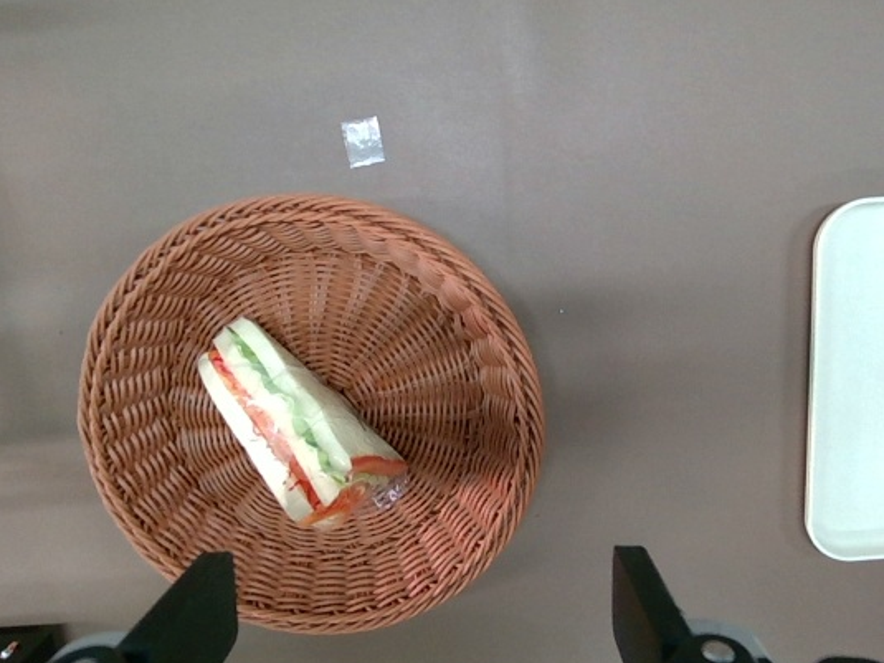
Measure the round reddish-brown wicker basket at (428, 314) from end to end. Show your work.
Real span ≈ 29.5 cm
Edges: (78, 414), (542, 414)
Apparent span = 542 − 78 = 464 px
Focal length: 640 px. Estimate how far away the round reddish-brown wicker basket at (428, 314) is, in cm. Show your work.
Distance = focal length × real span / apparent span = 640 × 29.5 / 464 = 40.7 cm
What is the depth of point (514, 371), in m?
0.396
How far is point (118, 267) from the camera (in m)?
0.443
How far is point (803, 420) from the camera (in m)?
0.464
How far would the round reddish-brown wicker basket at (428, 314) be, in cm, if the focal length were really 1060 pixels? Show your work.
Distance = focal length × real span / apparent span = 1060 × 29.5 / 464 = 67.4 cm
